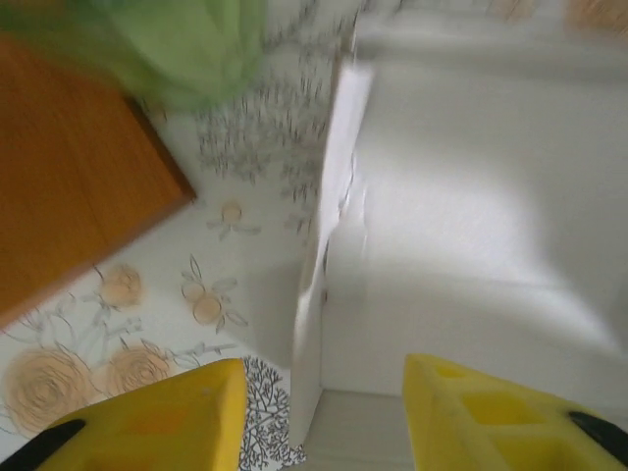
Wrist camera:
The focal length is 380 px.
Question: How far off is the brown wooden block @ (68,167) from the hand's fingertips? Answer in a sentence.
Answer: Distance from the claw tips to the brown wooden block @ (68,167) is estimated at 12.6 centimetres.

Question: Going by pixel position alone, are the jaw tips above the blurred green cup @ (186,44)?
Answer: No.

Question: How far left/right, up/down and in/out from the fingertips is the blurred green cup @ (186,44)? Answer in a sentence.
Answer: To land the fingertips on the blurred green cup @ (186,44), translate the gripper 3.5 centimetres left, 7.4 centimetres up and 3.9 centimetres forward.

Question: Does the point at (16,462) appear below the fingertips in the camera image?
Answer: Yes.

